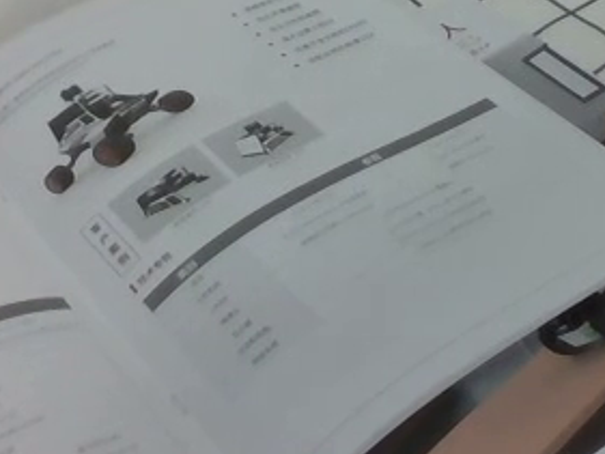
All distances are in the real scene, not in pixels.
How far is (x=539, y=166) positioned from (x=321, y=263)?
0.105 meters

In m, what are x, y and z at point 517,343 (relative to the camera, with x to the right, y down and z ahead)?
(0.079, 0.043, 0.474)

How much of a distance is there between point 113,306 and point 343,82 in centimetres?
15.1

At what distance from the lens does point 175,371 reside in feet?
1.599

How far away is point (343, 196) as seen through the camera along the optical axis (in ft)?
1.733

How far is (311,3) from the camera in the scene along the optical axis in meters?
0.637

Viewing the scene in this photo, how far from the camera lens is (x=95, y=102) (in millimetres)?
586

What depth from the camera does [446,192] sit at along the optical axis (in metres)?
0.527

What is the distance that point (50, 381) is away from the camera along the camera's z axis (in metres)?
0.471

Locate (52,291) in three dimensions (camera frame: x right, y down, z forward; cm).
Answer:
(-9.6, 2.5, 51.4)

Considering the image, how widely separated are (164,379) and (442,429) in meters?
0.106

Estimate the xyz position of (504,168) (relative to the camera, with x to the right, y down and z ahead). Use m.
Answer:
(0.084, -0.024, 0.537)

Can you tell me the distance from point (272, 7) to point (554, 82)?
0.477 feet

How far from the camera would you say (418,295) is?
1.601ft

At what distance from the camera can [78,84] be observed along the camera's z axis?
1.952 feet

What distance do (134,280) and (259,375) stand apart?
0.074m

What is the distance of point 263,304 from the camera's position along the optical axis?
494 millimetres

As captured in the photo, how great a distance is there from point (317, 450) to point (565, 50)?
247 mm
